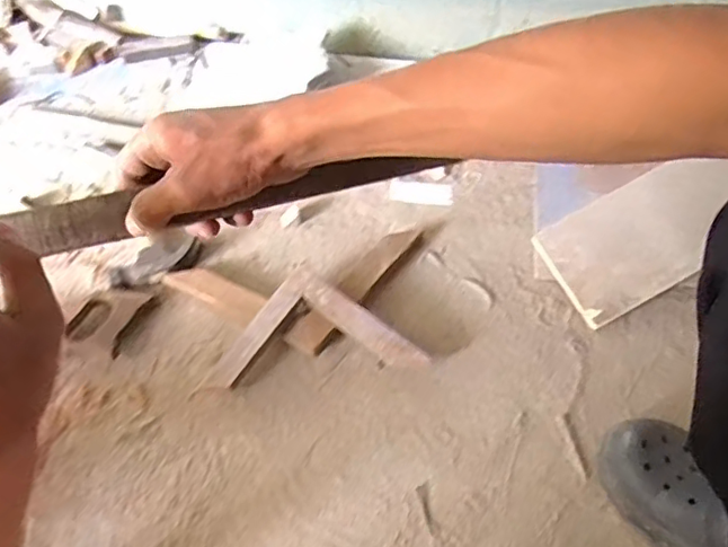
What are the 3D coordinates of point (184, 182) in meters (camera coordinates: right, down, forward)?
(-0.100, -0.051, 0.358)

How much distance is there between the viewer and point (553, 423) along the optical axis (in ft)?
2.42

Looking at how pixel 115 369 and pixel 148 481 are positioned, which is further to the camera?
pixel 115 369

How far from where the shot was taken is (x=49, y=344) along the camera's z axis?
32.6 centimetres

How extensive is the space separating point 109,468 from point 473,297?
1.569 feet

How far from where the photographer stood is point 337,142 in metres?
0.36

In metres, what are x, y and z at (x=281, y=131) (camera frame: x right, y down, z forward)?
(-0.046, -0.079, 0.357)

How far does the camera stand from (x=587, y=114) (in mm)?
300

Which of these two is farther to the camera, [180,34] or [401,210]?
[180,34]

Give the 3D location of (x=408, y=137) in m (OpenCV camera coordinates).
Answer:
(0.024, -0.074, 0.348)

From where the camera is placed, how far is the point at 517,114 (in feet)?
1.03

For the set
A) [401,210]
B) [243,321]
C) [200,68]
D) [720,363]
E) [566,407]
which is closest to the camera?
[720,363]

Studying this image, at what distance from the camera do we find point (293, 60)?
3.429 feet

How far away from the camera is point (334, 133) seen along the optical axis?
0.36 metres

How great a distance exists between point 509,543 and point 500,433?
11.9 centimetres

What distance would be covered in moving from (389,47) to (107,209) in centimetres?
82.8

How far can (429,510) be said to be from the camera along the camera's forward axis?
0.68 m

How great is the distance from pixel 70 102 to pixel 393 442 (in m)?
0.79

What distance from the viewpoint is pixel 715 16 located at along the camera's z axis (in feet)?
0.90

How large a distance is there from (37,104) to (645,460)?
103.0 cm

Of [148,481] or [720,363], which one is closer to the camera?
[720,363]

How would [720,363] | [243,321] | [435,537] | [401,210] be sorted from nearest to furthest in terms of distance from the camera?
[720,363] < [435,537] < [243,321] < [401,210]

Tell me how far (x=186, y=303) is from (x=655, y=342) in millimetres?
600
